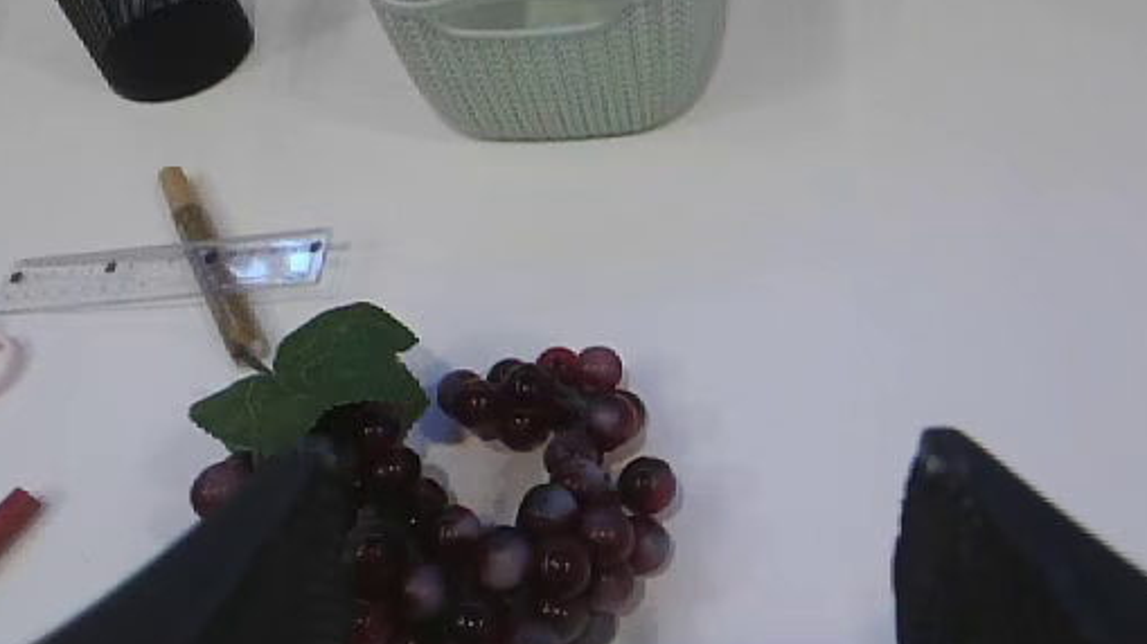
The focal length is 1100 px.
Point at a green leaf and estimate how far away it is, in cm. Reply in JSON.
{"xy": [339, 359], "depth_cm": 36.1}
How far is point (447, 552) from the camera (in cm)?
33.3
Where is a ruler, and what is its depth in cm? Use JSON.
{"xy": [122, 275], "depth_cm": 48.6}
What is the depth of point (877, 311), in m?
0.429
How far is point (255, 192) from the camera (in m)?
0.520
